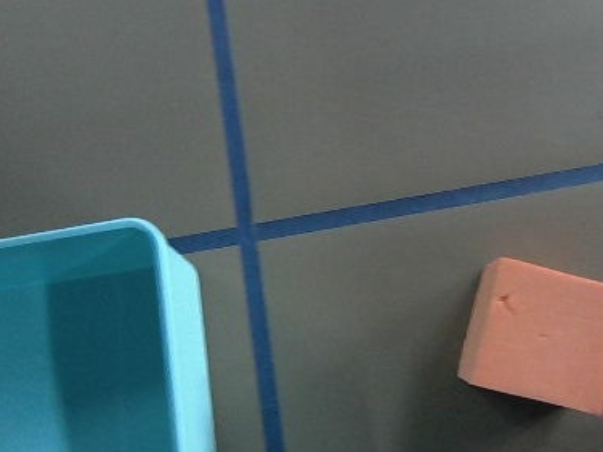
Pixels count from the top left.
**Tell me the distance from the camera to the point at (470,226). Report lengths in cm.**
40.4

**Depth of the point at (138,390) from the viewer? Report lengths in cm.**
40.8

**camera-to-point at (273,428) minus camera-to-point at (510,380)? Report lengths in cm.**
6.4

**For this image, determine the depth of the point at (89,8). Report lengths in cm.**
43.8

**Could you estimate how far the point at (20,197) is from the camera? Report lengths in cm.**
42.7

**How far off is the point at (470,419) from whoever took this picture? Report lengths in cm.**
39.3

**Work out how far the point at (470,226) is from the point at (138,390). Report lengths in cm.**
19.8

